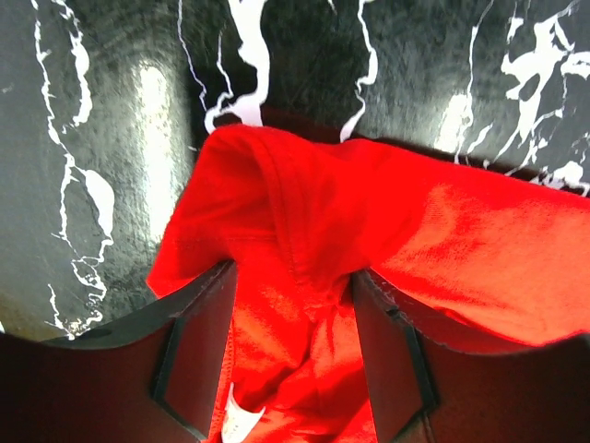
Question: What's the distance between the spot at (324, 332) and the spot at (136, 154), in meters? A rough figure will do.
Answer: In the real scene, the spot at (324, 332) and the spot at (136, 154) are separated by 0.10 m, point to point.

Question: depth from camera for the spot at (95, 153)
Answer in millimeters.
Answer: The spot at (95, 153) has a depth from the camera of 122 mm.

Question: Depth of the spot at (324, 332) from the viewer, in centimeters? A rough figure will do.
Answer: The spot at (324, 332) is at a depth of 15 cm.

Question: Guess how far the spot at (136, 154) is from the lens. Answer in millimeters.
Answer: The range from the camera to the spot at (136, 154) is 124 mm.

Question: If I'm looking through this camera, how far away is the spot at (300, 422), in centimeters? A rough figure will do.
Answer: Looking through the camera, the spot at (300, 422) is about 17 cm away.

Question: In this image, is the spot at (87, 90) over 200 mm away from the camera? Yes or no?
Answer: no

